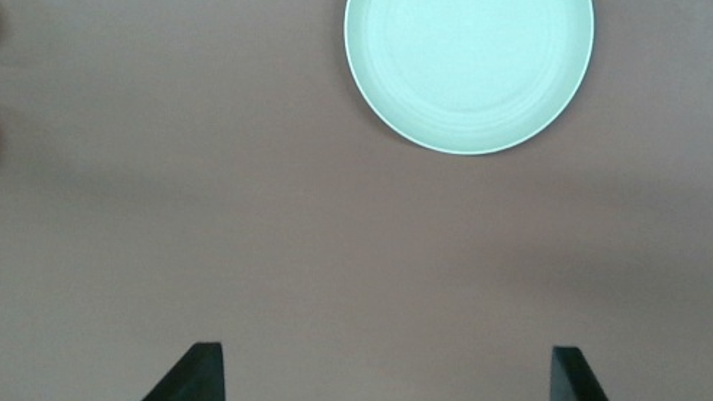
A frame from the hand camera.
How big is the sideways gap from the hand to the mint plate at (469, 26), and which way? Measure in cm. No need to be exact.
5 centimeters to the right
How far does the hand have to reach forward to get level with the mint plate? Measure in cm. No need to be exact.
37 centimeters
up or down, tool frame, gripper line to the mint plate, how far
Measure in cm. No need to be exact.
14 centimeters up
